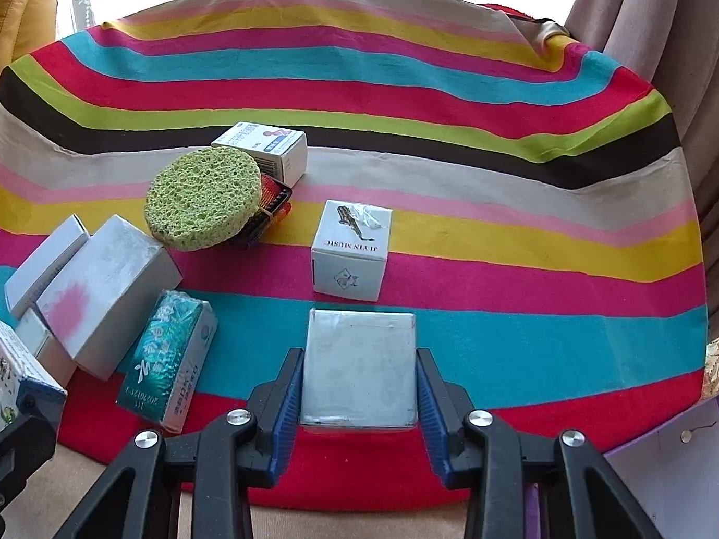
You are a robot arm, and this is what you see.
Question: If the robot picked up the plain silver box near <359, 368> and carried it over to the small white medicine box near <264, 147>, would it move up or down in the image?
Answer: Up

Question: Compared with the small white medicine box near <264, 147>, is the teal tissue pack near <170, 363> down or up in the picture?
Answer: Down

Question: Is the small white medicine box near <264, 147> a place that the teal tissue pack near <170, 363> reaches by moving closer to the camera or farther from the camera?
Answer: Farther

Question: Would a robot that picked up the small white medicine box near <264, 147> and carried it to the plain silver box near <359, 368> need to move it farther from the camera or closer to the camera?
Answer: Closer

